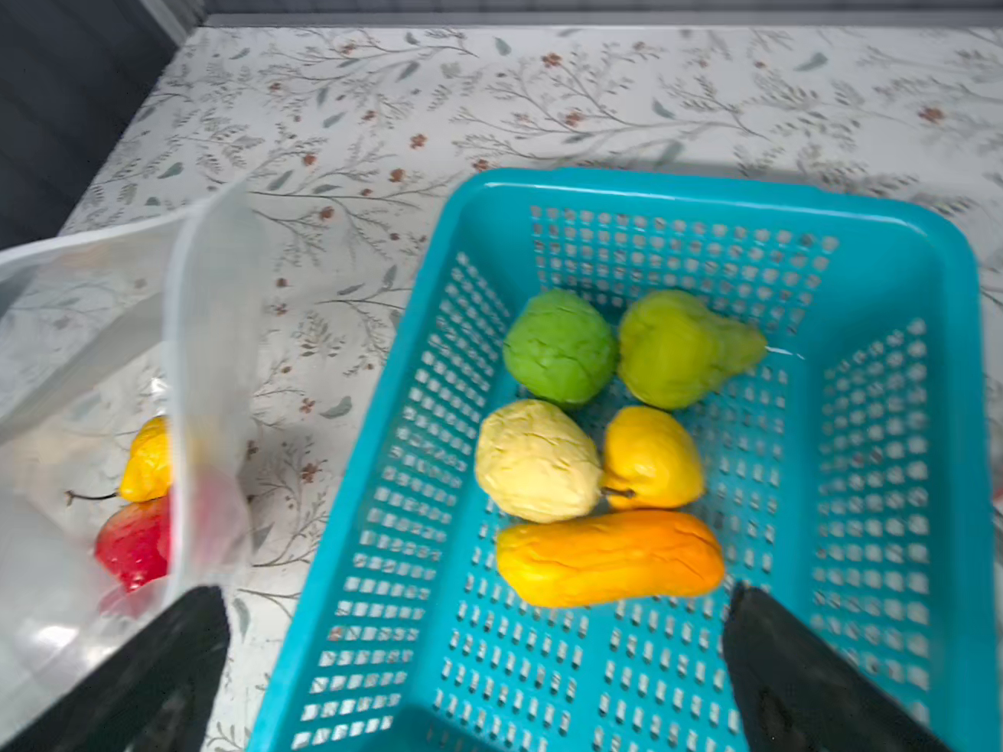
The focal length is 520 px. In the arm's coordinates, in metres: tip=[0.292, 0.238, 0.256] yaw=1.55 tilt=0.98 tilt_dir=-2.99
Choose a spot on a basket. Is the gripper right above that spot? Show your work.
Basket: pixel (434, 687)
Where the gripper would land: (574, 615)
Gap right in the picture ≈ -0.085 m
Gap up in the picture ≈ -0.035 m
Picture right, in the arm's axes = (cos(yaw), sin(yaw)) = (cos(1.55), sin(1.55)) = (0.021, 1.000)
Picture up, in the arm's axes = (-sin(yaw), cos(yaw)) = (-1.000, 0.021)
Move = gap right · picture right + gap up · picture up = -0.085 · (0.021, 1.000) + (-0.035) · (-1.000, 0.021) = (0.033, -0.086) m
Goal = tip + move = (0.292, 0.238) + (0.033, -0.086) = (0.325, 0.152) m
Length of the move = √(0.033² + (-0.086)²) = 0.092 m
Lined up (within 0.02 m)? 0.092 ≥ 0.02, so no
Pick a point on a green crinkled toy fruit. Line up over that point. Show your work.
Green crinkled toy fruit: pixel (561, 340)
Where the gripper would land: (574, 615)
Gap right in the picture ≈ 0.010 m, after correcting for the viewing angle (in raw pixels, the point is left of the landing spot)
Gap up in the picture ≈ 0.134 m
Picture right, in the arm's axes = (cos(yaw), sin(yaw)) = (cos(1.55), sin(1.55)) = (0.021, 1.000)
Picture up, in the arm's axes = (-sin(yaw), cos(yaw)) = (-1.000, 0.021)
Move = gap right · picture right + gap up · picture up = 0.010 · (0.021, 1.000) + 0.134 · (-1.000, 0.021) = (-0.134, 0.013) m
Goal = tip + move = (0.292, 0.238) + (-0.134, 0.013) = (0.158, 0.251) m
Length of the move = √((-0.134)² + 0.013²) = 0.135 m
Lined up before moving (within 0.02 m)? 0.135 ≥ 0.02, so no
